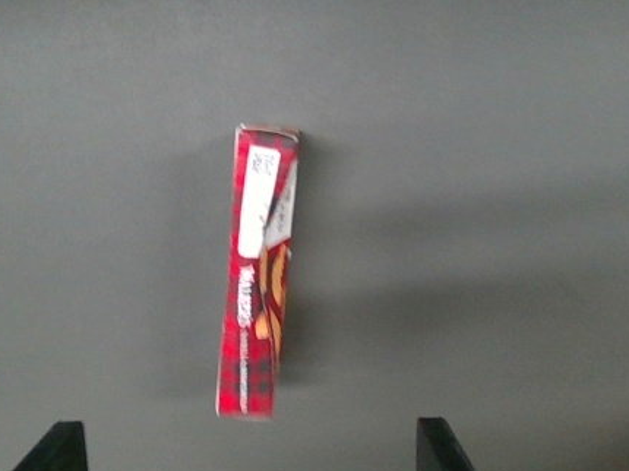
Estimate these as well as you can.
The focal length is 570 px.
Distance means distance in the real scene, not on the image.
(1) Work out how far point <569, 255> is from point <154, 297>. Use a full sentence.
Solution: The distance of point <569, 255> from point <154, 297> is about 36.6 centimeters.
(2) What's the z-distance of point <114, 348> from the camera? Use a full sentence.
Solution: In camera coordinates, point <114, 348> has a depth of 51.4 centimeters.
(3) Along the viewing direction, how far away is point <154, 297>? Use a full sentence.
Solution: The depth at point <154, 297> is 50.3 centimeters.
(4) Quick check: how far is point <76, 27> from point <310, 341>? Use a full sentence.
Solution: The distance separating point <76, 27> and point <310, 341> is roughly 33.2 centimeters.
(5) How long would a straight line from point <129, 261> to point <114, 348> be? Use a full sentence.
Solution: Point <129, 261> and point <114, 348> sit about 8.6 centimeters from each other.
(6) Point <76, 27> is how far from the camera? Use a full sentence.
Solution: The range from the camera to point <76, 27> is 45.3 centimeters.
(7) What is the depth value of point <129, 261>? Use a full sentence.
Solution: The depth of point <129, 261> is 49.6 centimeters.
